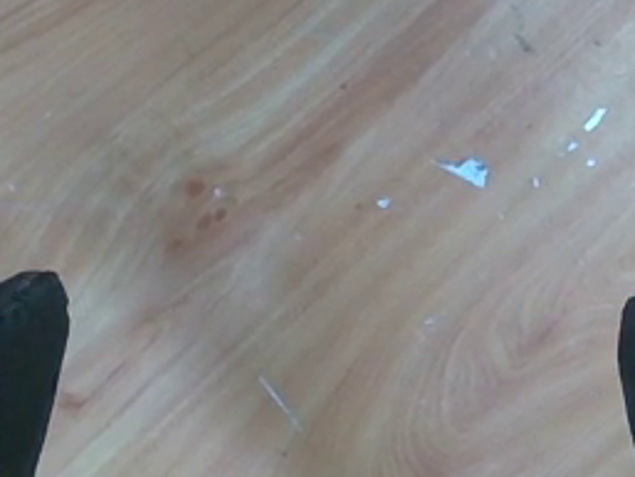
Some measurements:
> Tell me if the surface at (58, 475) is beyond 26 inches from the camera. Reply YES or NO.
NO
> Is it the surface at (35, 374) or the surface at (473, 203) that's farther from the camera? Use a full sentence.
When the surface at (35, 374) and the surface at (473, 203) are compared by camera distance, the farther is the surface at (473, 203).
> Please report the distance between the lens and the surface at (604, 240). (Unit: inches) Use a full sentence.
The camera depth at the surface at (604, 240) is 11.9 inches.
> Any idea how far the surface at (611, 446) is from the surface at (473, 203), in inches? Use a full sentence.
The distance from the surface at (611, 446) to the surface at (473, 203) is 3.6 inches.
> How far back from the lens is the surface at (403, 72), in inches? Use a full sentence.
The camera is separated from the surface at (403, 72) by 11.6 inches.
